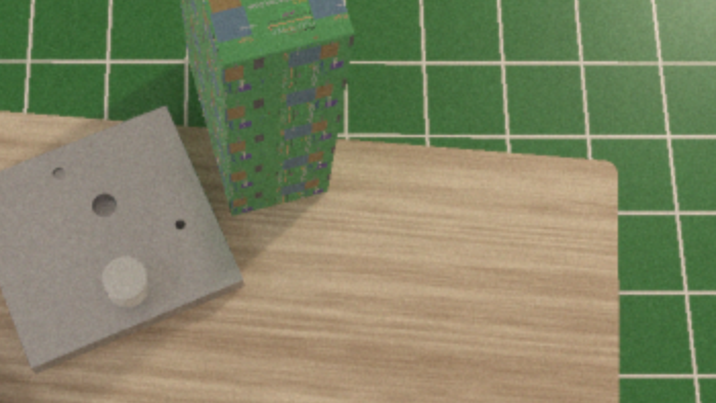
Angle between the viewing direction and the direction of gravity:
20°
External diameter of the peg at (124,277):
3 cm
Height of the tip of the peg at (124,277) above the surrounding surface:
2 cm
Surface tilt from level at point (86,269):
0°
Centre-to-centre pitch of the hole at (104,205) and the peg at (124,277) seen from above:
6 cm
